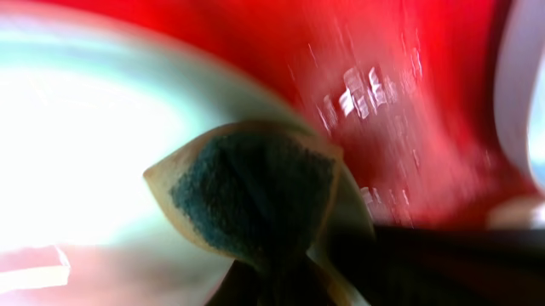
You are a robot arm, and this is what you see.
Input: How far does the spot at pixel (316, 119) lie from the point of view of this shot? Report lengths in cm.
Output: 9.4 centimetres.
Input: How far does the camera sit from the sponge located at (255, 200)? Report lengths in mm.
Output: 74 millimetres.
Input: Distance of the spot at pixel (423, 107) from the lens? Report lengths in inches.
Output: 4.4 inches.
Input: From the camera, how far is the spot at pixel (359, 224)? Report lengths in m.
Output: 0.092 metres.
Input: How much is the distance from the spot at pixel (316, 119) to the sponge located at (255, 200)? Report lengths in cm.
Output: 3.7 centimetres.
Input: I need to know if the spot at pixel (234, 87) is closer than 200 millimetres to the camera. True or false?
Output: True.
